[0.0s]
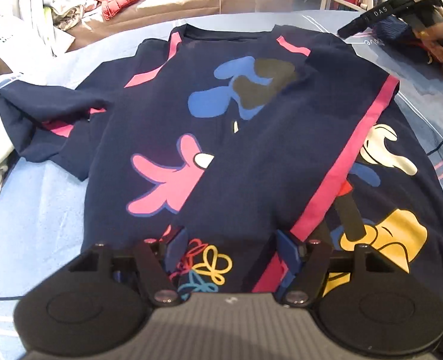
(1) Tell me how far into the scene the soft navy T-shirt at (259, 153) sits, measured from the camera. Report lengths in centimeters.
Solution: 17.4
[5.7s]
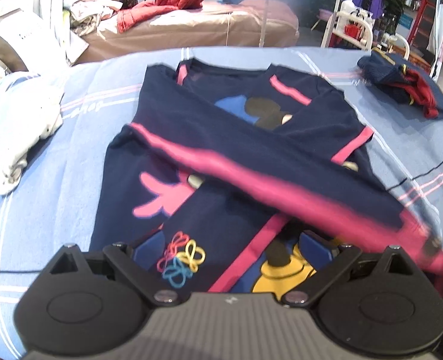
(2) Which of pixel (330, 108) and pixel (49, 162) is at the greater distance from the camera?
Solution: pixel (330, 108)
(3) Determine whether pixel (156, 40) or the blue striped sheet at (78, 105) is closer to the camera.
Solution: blue striped sheet at (78, 105)
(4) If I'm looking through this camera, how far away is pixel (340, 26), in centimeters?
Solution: 84.7
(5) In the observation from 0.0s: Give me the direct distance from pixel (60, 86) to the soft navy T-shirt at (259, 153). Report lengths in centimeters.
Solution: 30.7
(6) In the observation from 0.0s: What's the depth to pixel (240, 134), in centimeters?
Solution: 19.2
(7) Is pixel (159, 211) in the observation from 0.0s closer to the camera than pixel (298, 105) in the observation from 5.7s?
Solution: Yes.
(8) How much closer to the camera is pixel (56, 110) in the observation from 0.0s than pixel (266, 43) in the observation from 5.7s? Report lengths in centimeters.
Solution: 87.4
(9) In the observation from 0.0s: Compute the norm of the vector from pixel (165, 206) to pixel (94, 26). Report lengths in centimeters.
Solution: 116.7
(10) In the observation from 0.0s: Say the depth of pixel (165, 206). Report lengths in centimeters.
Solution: 16.6
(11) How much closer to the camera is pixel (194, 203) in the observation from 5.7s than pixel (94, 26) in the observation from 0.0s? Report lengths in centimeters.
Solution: 56.3
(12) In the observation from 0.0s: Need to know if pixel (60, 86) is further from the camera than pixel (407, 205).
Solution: Yes.
